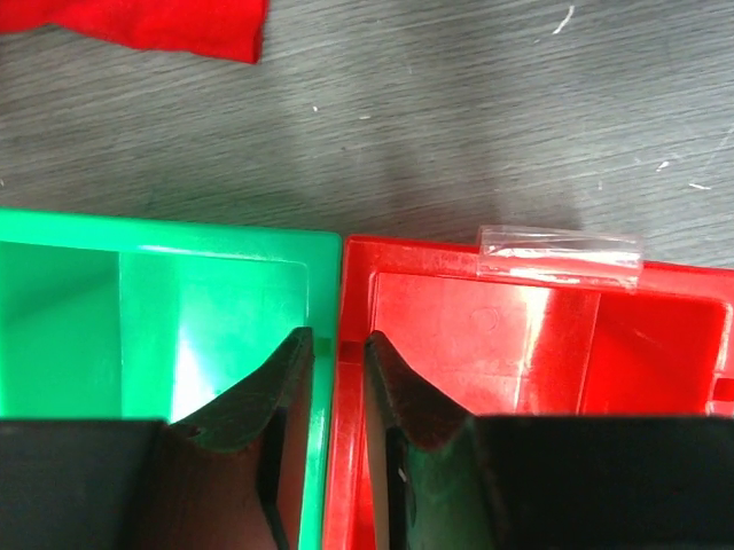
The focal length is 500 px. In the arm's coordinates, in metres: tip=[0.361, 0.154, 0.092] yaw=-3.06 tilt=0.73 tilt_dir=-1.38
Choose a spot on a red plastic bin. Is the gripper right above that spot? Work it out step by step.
Red plastic bin: pixel (536, 348)
Spot straight below the gripper: (336, 340)
Offset right in the image ≈ 0.080 m
Offset up in the image ≈ -0.023 m
Image right, in the arm's axes = (cos(yaw), sin(yaw)) = (cos(-3.06), sin(-3.06)) = (-0.997, -0.082)
Image up, in the arm's axes = (-sin(yaw), cos(yaw)) = (0.082, -0.997)
Move = offset right × image right + offset up × image up = 0.080 × (-0.997, -0.082) + (-0.023) × (0.082, -0.997) = (-0.082, 0.016) m
Target = tip + move = (0.361, 0.154) + (-0.082, 0.016) = (0.279, 0.170) m
Distance to move = √((-0.082)² + 0.016²) = 0.084 m
Lined up (within 0.02 m)? 0.084 ≥ 0.02, so no
